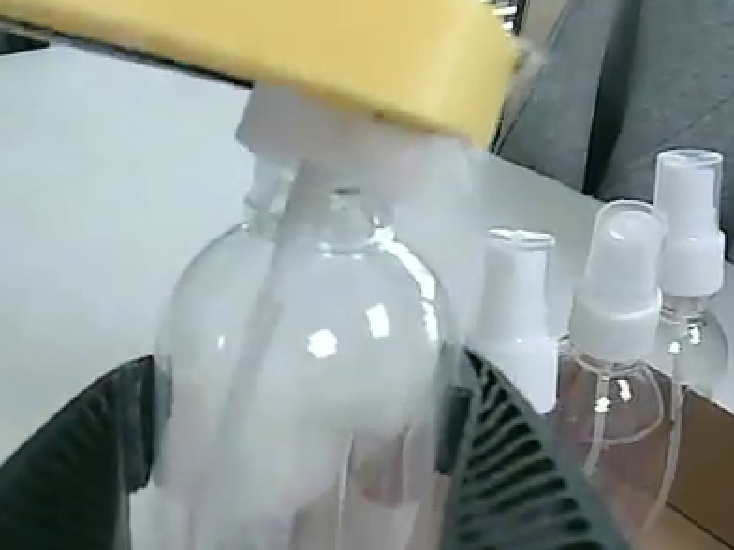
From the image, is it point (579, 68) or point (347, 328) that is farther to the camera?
point (579, 68)

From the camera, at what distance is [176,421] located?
122mm

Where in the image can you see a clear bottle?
(306,369)

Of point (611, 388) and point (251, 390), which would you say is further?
point (611, 388)

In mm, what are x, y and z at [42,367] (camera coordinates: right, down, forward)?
(-141, 40, 360)

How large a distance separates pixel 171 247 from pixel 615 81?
0.969ft

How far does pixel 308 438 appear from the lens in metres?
0.120

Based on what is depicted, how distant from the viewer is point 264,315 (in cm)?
11.6

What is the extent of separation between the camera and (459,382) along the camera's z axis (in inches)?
5.10

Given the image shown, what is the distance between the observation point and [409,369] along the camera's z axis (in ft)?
0.400

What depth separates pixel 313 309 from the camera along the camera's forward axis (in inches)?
4.60

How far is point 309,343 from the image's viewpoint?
117 millimetres

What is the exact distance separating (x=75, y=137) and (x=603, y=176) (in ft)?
1.158

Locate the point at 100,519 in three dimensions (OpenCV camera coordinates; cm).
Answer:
(-3.0, 2.8, 9.5)

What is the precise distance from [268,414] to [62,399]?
10.04 inches

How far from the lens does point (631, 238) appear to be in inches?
10.09

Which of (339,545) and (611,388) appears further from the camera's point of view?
(611,388)

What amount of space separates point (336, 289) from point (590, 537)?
4.6 cm
